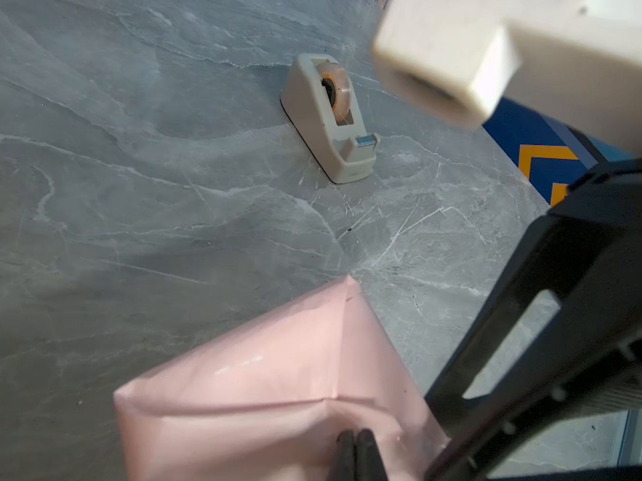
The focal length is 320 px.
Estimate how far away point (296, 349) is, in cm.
10.0
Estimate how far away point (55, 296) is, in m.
0.188
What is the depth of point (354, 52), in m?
0.447
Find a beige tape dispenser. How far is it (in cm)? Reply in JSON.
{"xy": [332, 119], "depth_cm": 30.9}
